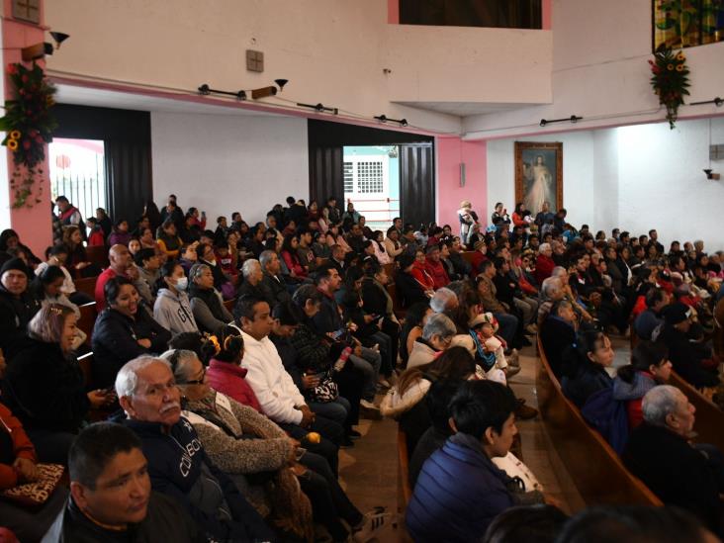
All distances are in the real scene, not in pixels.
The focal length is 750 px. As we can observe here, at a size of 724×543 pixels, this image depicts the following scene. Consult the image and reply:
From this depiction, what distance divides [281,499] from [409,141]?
556 inches

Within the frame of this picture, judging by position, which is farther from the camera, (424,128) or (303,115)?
(424,128)

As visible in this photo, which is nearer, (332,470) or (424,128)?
(332,470)

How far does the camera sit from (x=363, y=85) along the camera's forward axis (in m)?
12.9

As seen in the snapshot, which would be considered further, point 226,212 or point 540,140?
point 540,140

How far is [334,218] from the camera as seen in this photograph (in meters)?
14.1

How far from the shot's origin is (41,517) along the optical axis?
2828mm

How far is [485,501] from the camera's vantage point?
2461mm

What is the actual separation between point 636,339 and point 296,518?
5540 millimetres

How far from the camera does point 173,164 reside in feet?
45.8

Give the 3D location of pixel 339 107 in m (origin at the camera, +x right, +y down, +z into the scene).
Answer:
(-0.36, -2.67, 12.13)

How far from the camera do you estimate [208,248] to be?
743 cm

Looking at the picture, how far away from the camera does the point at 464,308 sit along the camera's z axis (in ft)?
19.4

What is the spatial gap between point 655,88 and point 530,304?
6.21 m

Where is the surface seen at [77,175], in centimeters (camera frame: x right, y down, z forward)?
(-504, -170, 1325)

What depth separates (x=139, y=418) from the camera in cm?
273

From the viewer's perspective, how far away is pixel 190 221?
1198cm

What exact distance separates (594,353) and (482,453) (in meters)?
2.43

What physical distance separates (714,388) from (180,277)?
14.3ft

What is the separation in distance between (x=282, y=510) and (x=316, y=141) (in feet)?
42.7

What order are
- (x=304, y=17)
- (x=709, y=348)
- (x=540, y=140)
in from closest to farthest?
(x=709, y=348)
(x=304, y=17)
(x=540, y=140)

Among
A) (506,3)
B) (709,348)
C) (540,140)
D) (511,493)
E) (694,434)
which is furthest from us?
(540,140)

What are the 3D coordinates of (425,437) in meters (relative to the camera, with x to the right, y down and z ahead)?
(0.28, 0.73, 3.26)
